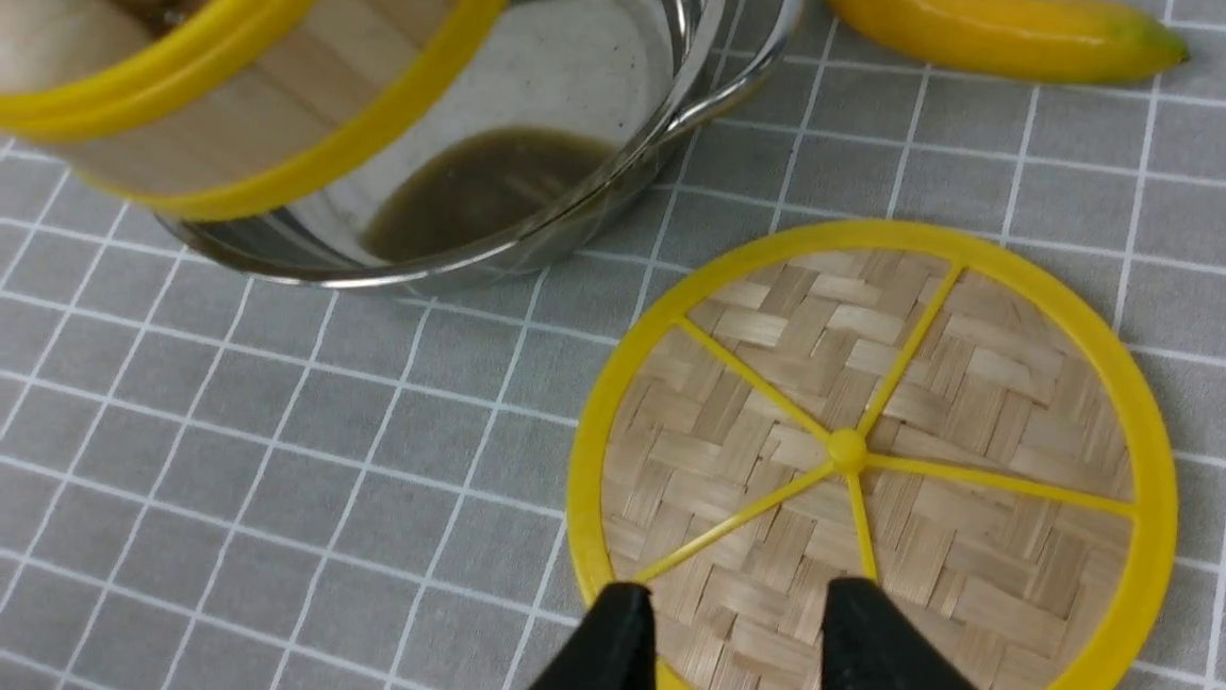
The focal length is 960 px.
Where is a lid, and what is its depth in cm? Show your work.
Position in the image: (873, 413)
Opposite edges: (568, 514), (1172, 464)
Span in the image = sqrt((1172 - 568)^2 + (514 - 464)^2) = 606 px
Real span ≈ 22.5 cm
Depth = focal length * real span / span in the image = 960 * 22.5 / 606 = 35.6 cm
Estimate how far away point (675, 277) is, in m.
0.437
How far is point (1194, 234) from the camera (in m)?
0.392
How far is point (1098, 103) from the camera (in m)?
0.423
